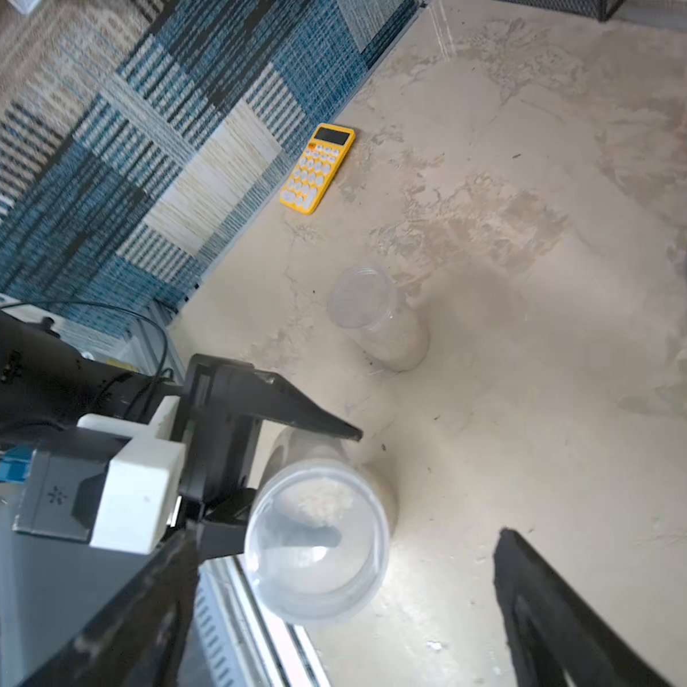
Roughly where is the translucent lid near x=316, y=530 relative to the camera, in centimetres? Use x right, y down, z forward for the axes and give x, y, z.
=> (-1.1, 6.7, 14.5)
quick one: x, y, z of the small jar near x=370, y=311 from the camera in centimetres? axes x right, y down, z forward.
=> (2.1, -2.4, 34.3)
